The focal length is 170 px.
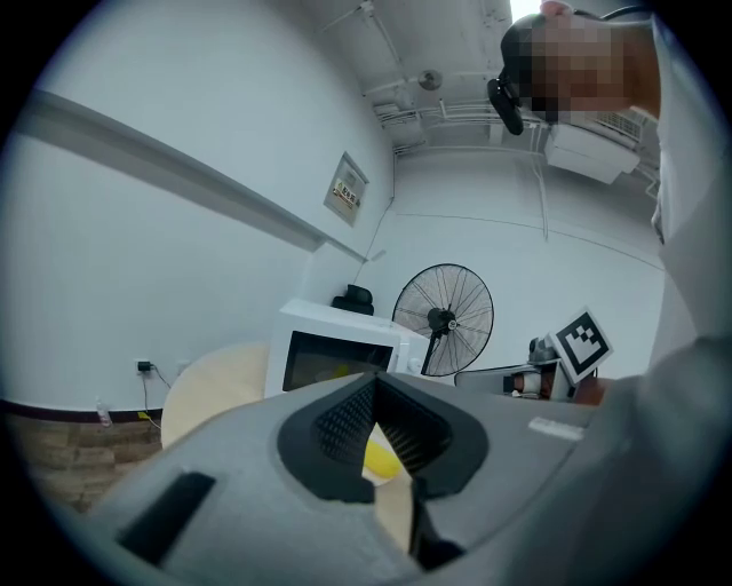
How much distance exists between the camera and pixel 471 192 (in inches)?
62.45

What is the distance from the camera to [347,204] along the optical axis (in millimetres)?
1498

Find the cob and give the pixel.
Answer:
(381, 460)

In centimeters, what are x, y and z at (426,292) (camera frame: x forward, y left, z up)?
(120.6, -40.6, -1.2)

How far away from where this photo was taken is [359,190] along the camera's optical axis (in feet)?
5.270

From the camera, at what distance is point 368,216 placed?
70.81 inches

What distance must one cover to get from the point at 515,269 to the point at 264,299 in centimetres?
213.5

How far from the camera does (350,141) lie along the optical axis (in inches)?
50.31

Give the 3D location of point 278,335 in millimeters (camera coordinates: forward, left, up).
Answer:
(369, 211, -105)

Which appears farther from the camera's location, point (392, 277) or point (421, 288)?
point (392, 277)

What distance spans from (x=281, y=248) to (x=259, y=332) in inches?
25.63

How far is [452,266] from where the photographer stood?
1.127 m

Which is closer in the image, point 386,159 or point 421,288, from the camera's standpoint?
point 421,288

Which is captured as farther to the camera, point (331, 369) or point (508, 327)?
point (508, 327)

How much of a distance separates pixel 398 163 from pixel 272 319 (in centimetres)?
243.1

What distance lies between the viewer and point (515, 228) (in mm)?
1352

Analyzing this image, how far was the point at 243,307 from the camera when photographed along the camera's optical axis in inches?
40.08

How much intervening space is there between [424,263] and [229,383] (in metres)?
1.738
